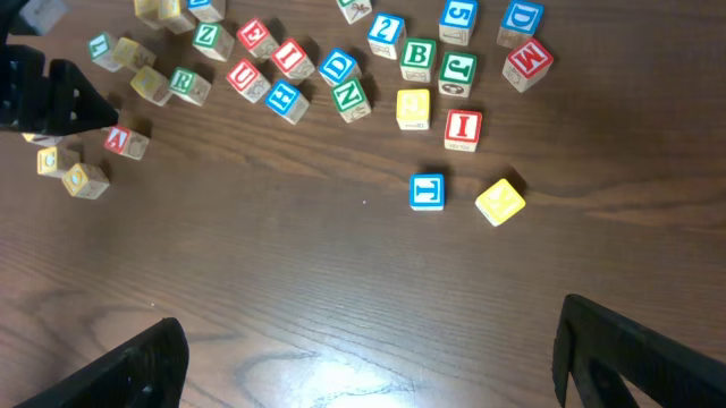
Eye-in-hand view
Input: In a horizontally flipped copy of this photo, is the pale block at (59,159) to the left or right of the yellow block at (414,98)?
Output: right
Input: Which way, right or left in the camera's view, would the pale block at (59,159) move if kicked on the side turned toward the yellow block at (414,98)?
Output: left
